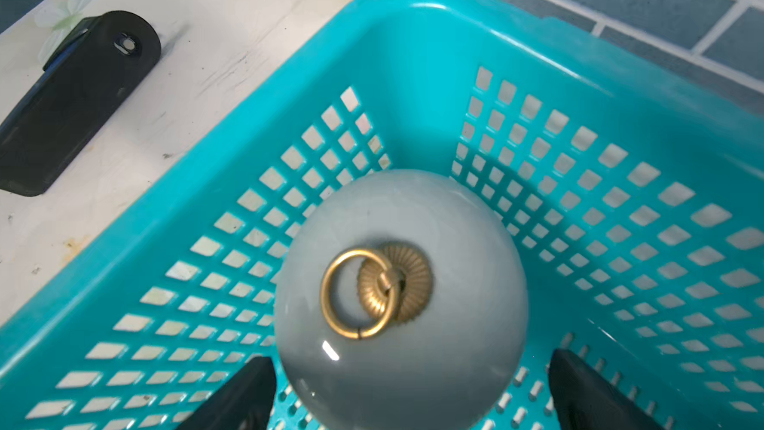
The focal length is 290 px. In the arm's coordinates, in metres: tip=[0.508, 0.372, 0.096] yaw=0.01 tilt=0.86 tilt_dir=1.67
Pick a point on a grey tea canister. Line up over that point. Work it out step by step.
Grey tea canister: at (398, 290)
Spot straight below the gripper: (403, 361)
Offset right in the image: about 0.001 m
Offset up in the image: about 0.018 m
Image right, in the arm's axes = (cos(yaw), sin(yaw)) = (cos(0.01), sin(0.01)) = (1.000, 0.010)
Image up, in the arm's axes = (-sin(yaw), cos(yaw)) = (-0.010, 1.000)
Move = offset right * image right + offset up * image up = 0.001 * (1.000, 0.010) + 0.018 * (-0.010, 1.000) = (0.001, 0.018) m
New position = tip + move = (0.508, 0.372) + (0.001, 0.018) = (0.509, 0.390) m
Distance to move = sqrt(0.001^2 + 0.018^2) = 0.018 m
Already lined up (within 0.02 m)? 0.018 < 0.02, so yes
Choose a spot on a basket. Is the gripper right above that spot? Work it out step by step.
Basket: at (434, 22)
Spot straight below the gripper: (403, 361)
Offset right in the image: about 0.014 m
Offset up in the image: about 0.109 m
Image right, in the arm's axes = (cos(yaw), sin(yaw)) = (cos(0.01), sin(0.01)) = (1.000, 0.010)
Image up, in the arm's axes = (-sin(yaw), cos(yaw)) = (-0.010, 1.000)
Move = offset right * image right + offset up * image up = 0.014 * (1.000, 0.010) + 0.109 * (-0.010, 1.000) = (0.013, 0.109) m
New position = tip + move = (0.508, 0.372) + (0.013, 0.109) = (0.521, 0.481) m
Distance to move = sqrt(0.013^2 + 0.109^2) = 0.110 m
Lined up (within 0.02 m)? 0.110 >= 0.02, so no
